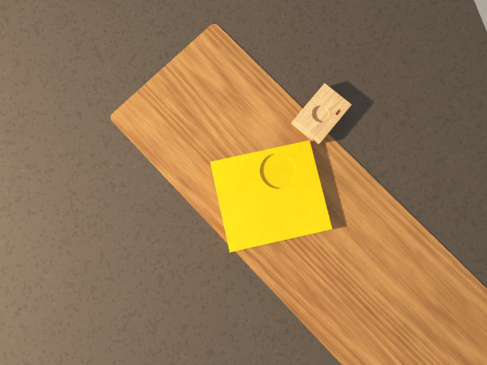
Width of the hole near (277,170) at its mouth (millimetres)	50
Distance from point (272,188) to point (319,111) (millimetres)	129
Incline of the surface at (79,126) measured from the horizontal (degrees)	0
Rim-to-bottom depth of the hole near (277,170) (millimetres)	4
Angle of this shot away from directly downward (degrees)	6
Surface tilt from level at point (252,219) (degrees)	0
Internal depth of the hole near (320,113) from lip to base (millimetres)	4
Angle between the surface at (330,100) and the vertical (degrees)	90
